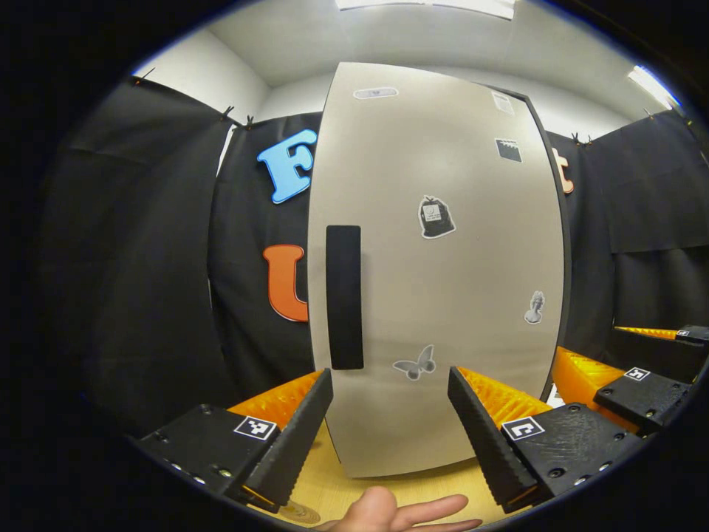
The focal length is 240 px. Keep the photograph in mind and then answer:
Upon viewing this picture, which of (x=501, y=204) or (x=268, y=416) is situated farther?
(x=501, y=204)

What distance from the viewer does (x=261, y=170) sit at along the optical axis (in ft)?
2.67

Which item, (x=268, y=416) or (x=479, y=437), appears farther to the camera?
(x=268, y=416)

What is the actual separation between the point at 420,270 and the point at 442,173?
0.423 feet

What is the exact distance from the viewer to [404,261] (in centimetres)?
23.4

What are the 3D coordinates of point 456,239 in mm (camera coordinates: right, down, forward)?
(108, -33, 231)

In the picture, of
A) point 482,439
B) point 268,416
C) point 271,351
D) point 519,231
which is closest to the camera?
point 482,439

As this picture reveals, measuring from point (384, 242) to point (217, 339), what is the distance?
32.20 inches

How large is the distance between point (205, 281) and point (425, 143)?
83.3 cm

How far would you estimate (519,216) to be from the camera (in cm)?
22.6

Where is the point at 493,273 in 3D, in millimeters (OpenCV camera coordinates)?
(155, 9, 228)

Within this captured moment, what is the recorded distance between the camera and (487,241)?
229 mm

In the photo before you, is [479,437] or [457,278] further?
[457,278]

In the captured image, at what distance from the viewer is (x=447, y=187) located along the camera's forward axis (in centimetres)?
23.3

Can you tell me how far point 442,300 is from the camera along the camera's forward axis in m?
0.23

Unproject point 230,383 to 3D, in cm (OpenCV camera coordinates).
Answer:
(-52.1, 51.1, 72.2)

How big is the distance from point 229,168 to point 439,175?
0.93 m

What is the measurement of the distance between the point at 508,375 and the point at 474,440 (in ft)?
0.70

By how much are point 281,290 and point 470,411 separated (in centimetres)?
71.9

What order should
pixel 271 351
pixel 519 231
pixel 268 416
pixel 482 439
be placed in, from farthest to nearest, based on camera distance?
1. pixel 271 351
2. pixel 519 231
3. pixel 268 416
4. pixel 482 439

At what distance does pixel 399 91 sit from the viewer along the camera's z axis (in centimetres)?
24.1

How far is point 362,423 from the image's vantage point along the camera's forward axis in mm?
236

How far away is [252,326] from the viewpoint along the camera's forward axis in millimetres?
748
